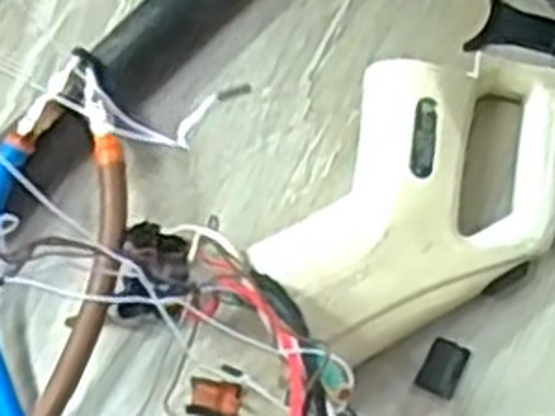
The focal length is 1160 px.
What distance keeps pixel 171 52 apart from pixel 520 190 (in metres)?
0.247

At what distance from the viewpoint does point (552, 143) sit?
2.387ft

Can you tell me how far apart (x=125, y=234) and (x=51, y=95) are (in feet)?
0.324

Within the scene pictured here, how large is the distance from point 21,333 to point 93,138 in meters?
0.136

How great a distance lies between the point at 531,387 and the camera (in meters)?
0.716

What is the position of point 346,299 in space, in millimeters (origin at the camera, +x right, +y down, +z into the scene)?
(39, 52, 660)

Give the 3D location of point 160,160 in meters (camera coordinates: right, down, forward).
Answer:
(-0.076, -0.031, 0.780)

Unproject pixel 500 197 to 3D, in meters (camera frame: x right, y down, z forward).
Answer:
(0.146, -0.007, 0.748)

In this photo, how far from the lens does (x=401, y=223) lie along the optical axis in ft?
2.234

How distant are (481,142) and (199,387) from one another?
0.241m

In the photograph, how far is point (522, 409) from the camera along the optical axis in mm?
712

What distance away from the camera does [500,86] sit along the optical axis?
74.3cm

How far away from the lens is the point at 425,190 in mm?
690

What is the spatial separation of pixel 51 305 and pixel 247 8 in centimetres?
23.6

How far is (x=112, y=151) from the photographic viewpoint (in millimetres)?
733

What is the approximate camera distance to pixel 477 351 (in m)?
0.724

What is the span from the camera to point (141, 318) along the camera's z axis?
74.1 cm
